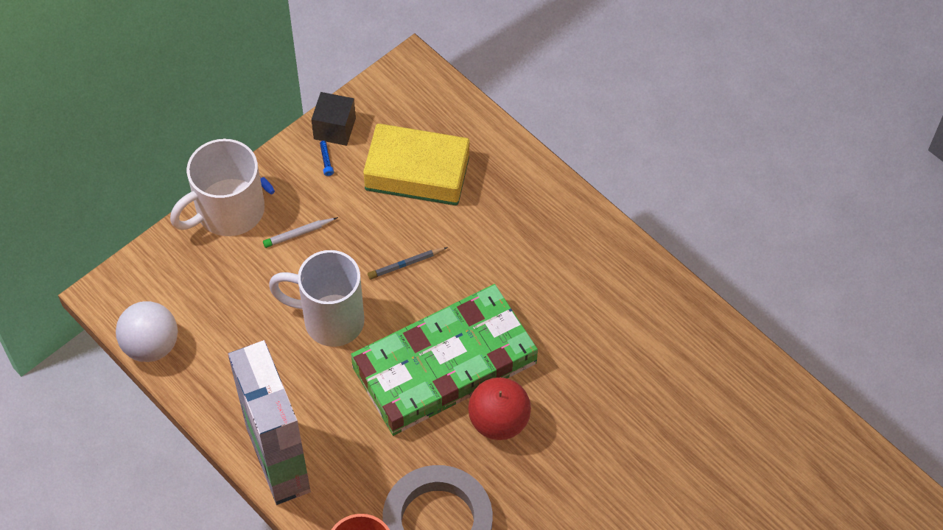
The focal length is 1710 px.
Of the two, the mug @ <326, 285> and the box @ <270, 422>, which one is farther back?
The mug

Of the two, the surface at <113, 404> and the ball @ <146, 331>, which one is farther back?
The surface at <113, 404>

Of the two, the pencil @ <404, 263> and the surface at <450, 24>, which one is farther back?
The surface at <450, 24>

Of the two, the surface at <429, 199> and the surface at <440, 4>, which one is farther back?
The surface at <440, 4>

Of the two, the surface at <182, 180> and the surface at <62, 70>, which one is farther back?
The surface at <182, 180>

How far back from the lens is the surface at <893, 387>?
8.4 ft

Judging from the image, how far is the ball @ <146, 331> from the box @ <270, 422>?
0.8 ft

